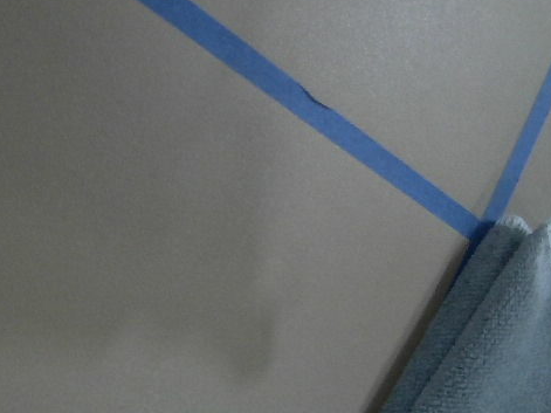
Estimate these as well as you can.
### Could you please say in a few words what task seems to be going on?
Possibly handling or folding a cloth.

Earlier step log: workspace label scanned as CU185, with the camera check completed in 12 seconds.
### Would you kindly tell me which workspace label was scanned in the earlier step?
The label was CU185.

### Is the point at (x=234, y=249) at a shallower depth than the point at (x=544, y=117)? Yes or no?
yes

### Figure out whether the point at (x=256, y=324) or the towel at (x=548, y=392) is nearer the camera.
the point at (x=256, y=324)

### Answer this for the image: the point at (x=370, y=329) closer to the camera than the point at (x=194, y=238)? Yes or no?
no

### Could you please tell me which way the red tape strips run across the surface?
The tape strips are blue, running diagonally.

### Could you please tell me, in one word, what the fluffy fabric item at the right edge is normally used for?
Drying

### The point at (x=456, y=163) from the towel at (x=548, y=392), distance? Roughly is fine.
11 centimetres

